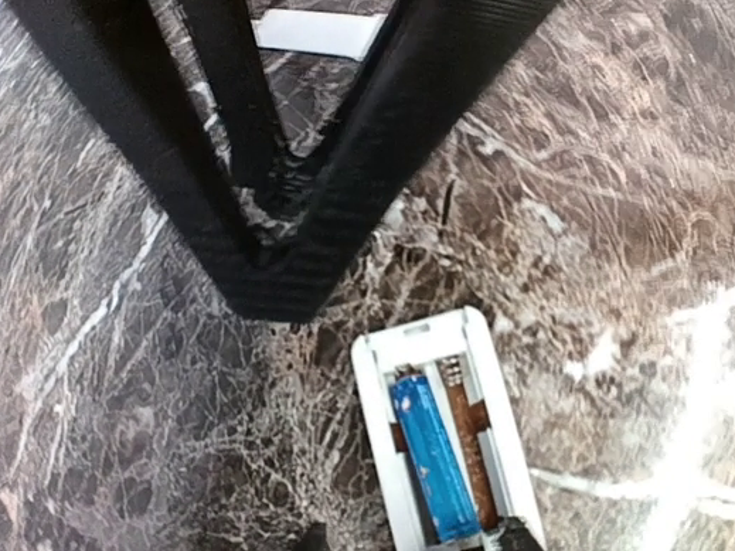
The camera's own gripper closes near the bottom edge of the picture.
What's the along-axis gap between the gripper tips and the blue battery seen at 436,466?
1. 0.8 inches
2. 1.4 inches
1.
